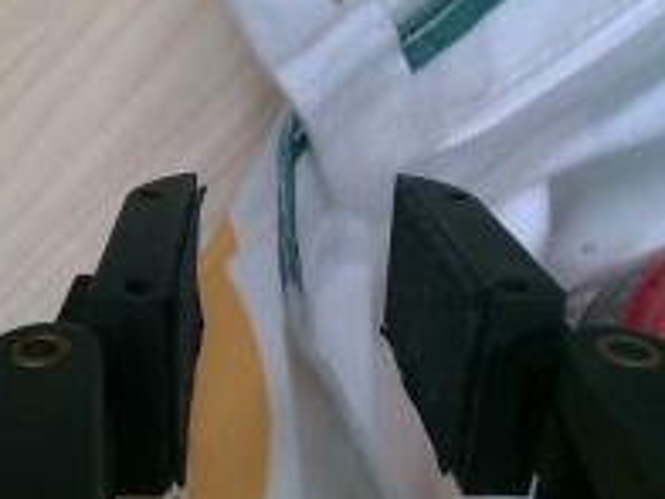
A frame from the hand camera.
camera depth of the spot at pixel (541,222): 18.6 cm
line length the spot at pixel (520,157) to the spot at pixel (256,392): 8.8 cm
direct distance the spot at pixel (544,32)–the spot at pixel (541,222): 4.5 cm
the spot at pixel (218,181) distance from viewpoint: 20.6 cm
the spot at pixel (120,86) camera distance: 21.1 cm
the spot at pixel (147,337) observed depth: 7.9 cm
